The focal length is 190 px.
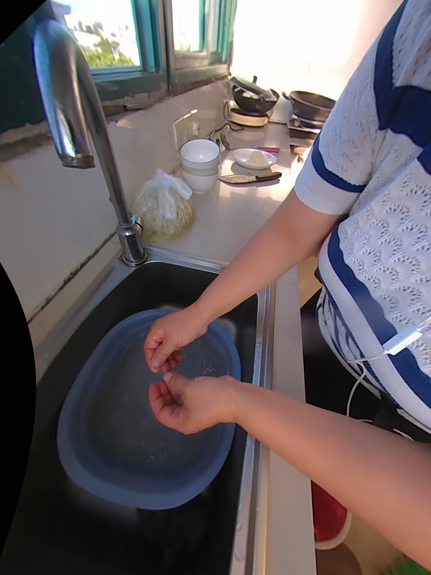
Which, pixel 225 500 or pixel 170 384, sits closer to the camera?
pixel 170 384

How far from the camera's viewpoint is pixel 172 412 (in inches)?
9.76

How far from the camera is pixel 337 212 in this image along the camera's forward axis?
236mm

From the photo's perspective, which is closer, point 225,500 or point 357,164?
point 357,164

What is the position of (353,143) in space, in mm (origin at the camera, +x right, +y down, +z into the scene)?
(133, -138, 180)

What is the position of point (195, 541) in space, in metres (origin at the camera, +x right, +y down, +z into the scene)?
(-0.029, 0.380, 0.281)

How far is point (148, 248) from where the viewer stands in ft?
1.52

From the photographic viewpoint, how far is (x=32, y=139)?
1.045 ft

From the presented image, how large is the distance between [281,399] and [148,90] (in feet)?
2.83

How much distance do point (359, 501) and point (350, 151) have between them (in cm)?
31.7

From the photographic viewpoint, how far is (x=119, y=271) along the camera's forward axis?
423 millimetres

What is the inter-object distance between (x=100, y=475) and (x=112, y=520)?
0.10 m

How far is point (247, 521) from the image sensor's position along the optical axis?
21.3 cm

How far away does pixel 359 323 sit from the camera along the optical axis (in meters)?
0.21

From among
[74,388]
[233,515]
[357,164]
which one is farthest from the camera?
[74,388]

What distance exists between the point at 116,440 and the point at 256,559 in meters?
0.27

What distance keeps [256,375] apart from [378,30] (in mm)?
2114

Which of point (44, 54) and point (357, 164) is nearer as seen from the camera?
point (44, 54)

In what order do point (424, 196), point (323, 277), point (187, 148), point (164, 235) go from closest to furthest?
1. point (424, 196)
2. point (323, 277)
3. point (164, 235)
4. point (187, 148)

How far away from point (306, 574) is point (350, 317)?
0.895 feet

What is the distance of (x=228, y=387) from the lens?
23.8 cm

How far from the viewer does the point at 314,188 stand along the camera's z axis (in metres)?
0.23

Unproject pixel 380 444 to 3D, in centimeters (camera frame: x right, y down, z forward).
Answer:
(15.9, 15.1, 18.1)
